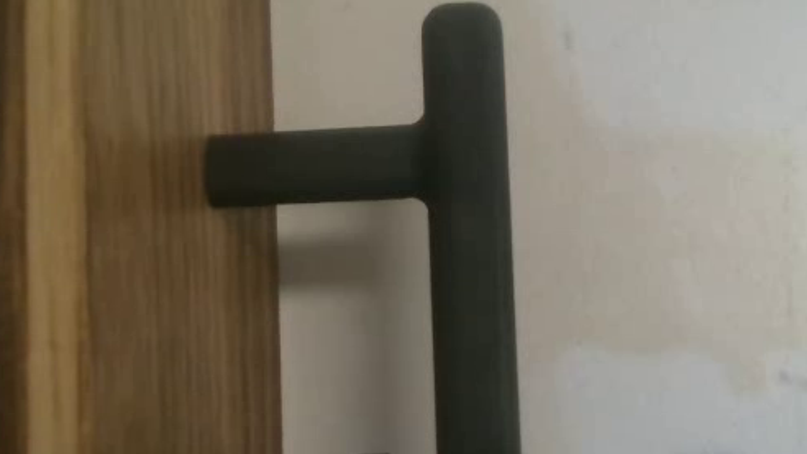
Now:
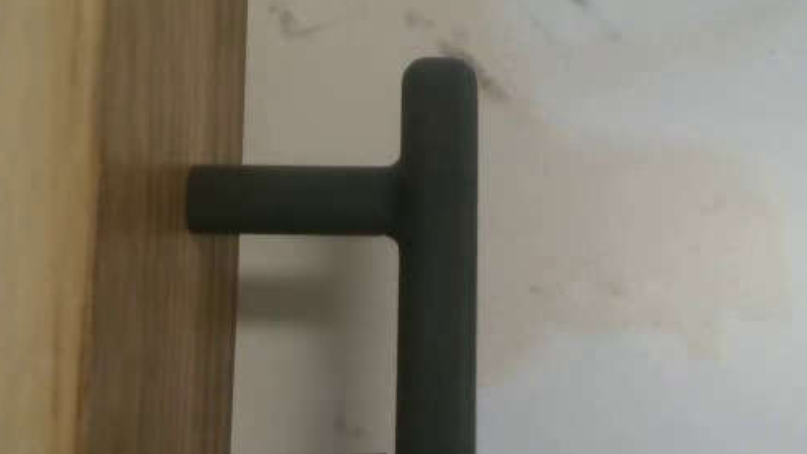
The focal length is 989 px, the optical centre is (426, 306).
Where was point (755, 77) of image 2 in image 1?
out of view
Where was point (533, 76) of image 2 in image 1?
out of view
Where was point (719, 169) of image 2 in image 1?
out of view
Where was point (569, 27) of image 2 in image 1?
out of view
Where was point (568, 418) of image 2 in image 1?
out of view
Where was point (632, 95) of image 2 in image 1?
out of view
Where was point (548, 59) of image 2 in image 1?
out of view
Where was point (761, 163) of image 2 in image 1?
out of view
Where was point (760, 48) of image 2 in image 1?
out of view
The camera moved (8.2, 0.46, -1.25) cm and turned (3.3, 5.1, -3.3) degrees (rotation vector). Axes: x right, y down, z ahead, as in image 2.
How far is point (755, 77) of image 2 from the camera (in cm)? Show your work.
Match in image 1: out of view, so can't triangulate
Depth ≈ 26.2 cm
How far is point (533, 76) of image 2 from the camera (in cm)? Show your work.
Match in image 1: out of view, so can't triangulate
Depth ≈ 26.2 cm
